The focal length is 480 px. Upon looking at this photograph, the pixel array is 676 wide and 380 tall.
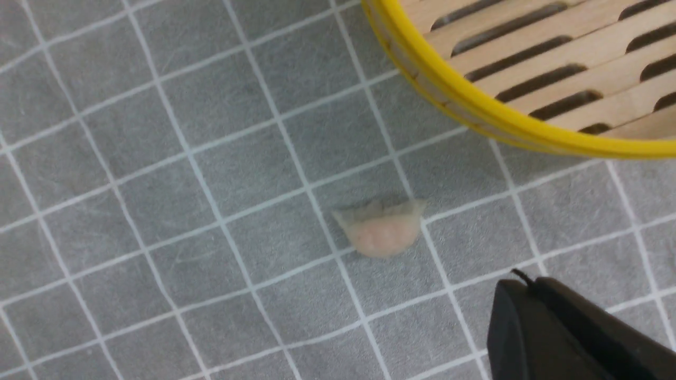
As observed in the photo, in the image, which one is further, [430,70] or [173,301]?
[173,301]

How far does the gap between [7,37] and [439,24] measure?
8.37 inches

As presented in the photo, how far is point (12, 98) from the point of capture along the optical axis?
0.243 m

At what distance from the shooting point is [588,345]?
0.292 ft

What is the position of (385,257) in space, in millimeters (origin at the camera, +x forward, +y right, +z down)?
(244, 22, 31)

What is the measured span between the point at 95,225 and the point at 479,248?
198 mm

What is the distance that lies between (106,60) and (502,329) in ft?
0.734

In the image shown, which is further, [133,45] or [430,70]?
[133,45]

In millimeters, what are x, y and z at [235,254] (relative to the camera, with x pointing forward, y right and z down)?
(248, -55, 31)

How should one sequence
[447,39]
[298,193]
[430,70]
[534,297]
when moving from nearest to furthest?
[534,297] → [430,70] → [447,39] → [298,193]

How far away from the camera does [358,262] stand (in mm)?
245

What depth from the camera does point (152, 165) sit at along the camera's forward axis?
0.800 ft

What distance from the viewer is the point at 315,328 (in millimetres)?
250

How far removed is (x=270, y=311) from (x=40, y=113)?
0.507 ft

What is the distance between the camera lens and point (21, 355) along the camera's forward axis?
0.261m

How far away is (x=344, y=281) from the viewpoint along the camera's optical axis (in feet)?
0.810

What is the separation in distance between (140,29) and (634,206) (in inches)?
10.14

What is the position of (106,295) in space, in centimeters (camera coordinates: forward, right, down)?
(25.4, -12.5, 5.3)

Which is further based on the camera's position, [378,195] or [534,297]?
[378,195]

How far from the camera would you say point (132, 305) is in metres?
0.254

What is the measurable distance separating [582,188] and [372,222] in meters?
0.105

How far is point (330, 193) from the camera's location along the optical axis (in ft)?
0.793

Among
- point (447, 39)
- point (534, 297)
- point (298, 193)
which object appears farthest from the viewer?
point (298, 193)
